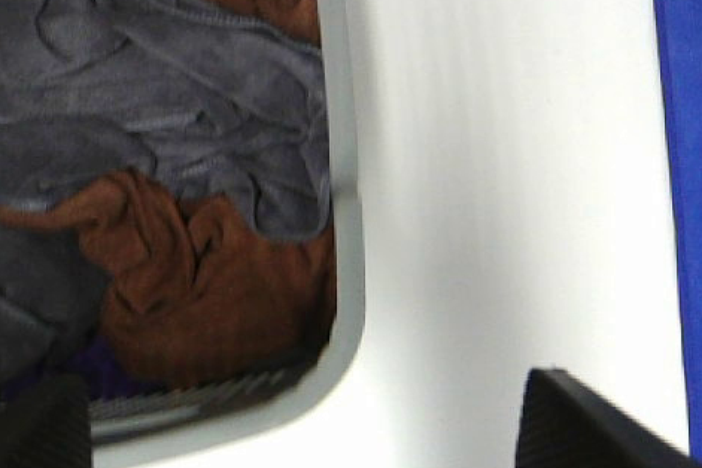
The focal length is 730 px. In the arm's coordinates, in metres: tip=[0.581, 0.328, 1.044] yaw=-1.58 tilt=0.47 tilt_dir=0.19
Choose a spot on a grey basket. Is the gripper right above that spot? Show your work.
Grey basket: at (343, 280)
Going straight down, the gripper lands at: (331, 364)
Gap right in the image ≈ 0.004 m
Gap up in the image ≈ 0.028 m
Image right, in the arm's axes = (cos(yaw), sin(yaw)) = (cos(-1.58), sin(-1.58)) = (-0.009, -1.000)
Image up, in the arm's axes = (-sin(yaw), cos(yaw)) = (1.000, -0.009)
Move = gap right × image right + gap up × image up = 0.004 × (-0.009, -1.000) + 0.028 × (1.000, -0.009) = (0.028, -0.004) m
Target = tip + move = (0.581, 0.328) + (0.028, -0.004) = (0.609, 0.324) m
Distance to move = √(0.028² + (-0.004)²) = 0.028 m
Lined up (within 0.02 m)? 0.028 ≥ 0.02, so no
